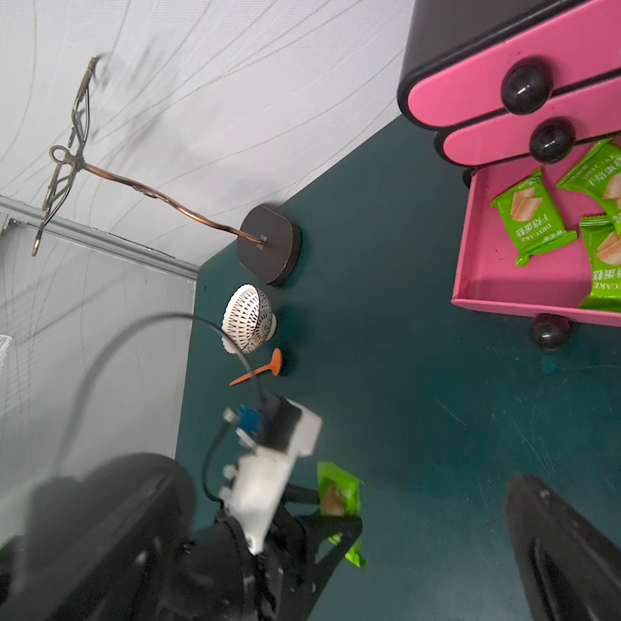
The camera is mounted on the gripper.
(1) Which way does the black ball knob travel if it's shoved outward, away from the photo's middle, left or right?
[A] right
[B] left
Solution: A
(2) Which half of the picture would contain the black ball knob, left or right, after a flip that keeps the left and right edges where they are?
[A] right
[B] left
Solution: A
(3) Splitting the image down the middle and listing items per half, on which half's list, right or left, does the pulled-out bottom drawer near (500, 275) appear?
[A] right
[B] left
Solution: A
